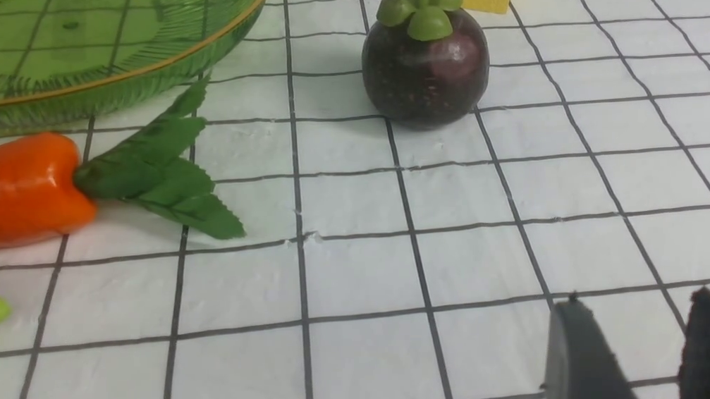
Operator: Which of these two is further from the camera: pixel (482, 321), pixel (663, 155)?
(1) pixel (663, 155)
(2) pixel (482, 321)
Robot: (1)
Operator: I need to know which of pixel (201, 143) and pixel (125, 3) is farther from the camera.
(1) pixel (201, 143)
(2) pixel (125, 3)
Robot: (2)
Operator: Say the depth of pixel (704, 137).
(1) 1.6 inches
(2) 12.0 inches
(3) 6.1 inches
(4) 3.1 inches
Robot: (2)
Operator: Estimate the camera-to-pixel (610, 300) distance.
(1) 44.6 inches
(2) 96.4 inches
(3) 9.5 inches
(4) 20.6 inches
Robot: (3)
